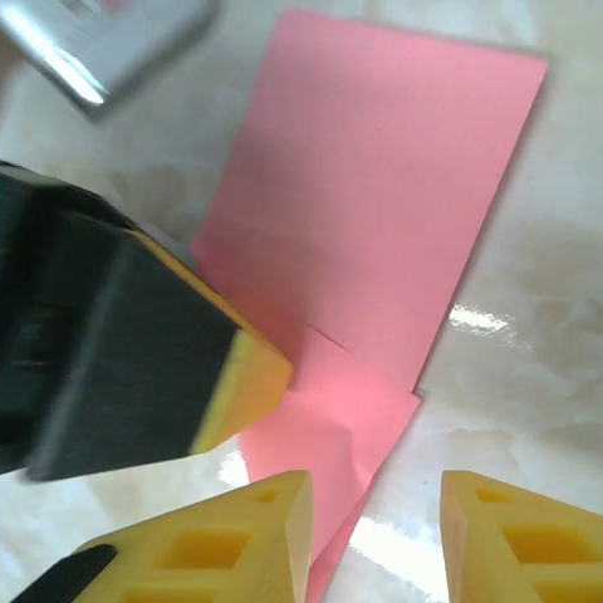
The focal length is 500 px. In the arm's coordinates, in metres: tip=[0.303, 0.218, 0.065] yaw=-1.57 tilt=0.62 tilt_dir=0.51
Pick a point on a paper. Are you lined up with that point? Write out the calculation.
Paper: pixel (378, 137)
Going straight down, the gripper lands at: (438, 440)
Offset right in the picture ≈ -0.017 m
Offset up in the picture ≈ 0.093 m
Picture right, in the arm's axes = (cos(yaw), sin(yaw)) = (cos(-1.57), sin(-1.57)) = (0.001, -1.000)
Picture up, in the arm's axes = (-sin(yaw), cos(yaw)) = (1.000, 0.001)
Move = offset right × picture right + offset up × picture up = -0.017 × (0.001, -1.000) + 0.093 × (1.000, 0.001) = (0.093, 0.017) m
Goal = tip + move = (0.303, 0.218) + (0.093, 0.017) = (0.396, 0.235) m
Distance to move = √(0.093² + 0.017²) = 0.095 m
Lined up (within 0.02 m)? 0.095 ≥ 0.02, so no
